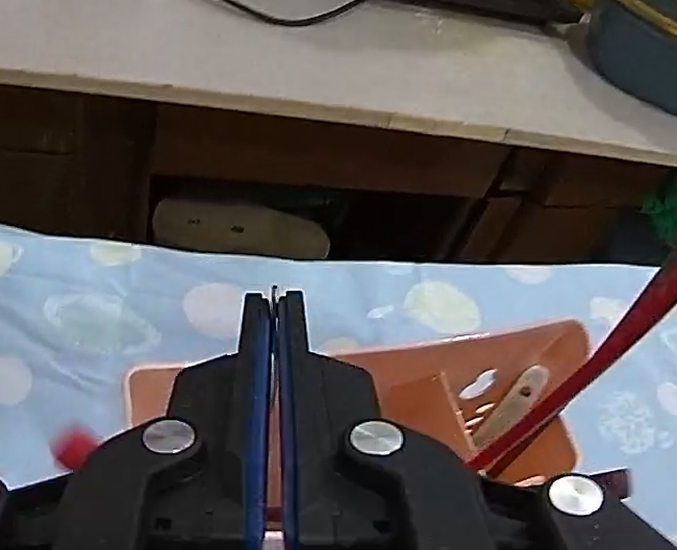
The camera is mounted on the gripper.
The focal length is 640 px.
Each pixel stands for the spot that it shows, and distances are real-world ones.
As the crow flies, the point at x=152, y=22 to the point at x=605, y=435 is 0.508 m.
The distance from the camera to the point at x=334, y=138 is 0.667 m.
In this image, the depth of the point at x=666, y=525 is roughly 0.368 m.
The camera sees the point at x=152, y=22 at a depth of 0.533 m.
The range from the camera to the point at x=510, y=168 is 0.803 m.
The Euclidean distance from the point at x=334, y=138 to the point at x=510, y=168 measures 0.265 m.
